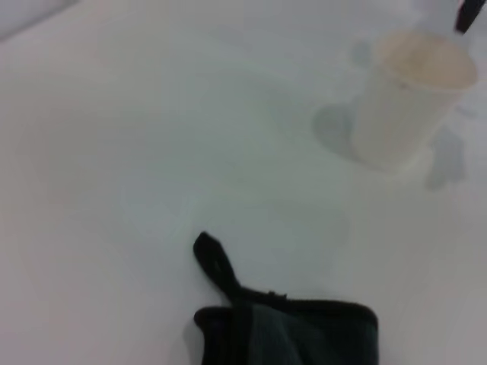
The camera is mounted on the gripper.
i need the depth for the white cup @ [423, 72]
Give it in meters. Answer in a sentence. In this image, the depth of the white cup @ [423, 72] is roughly 0.331 m.
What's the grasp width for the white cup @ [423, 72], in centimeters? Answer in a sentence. A gripper closing on the white cup @ [423, 72] needs an opening of about 5.7 cm.
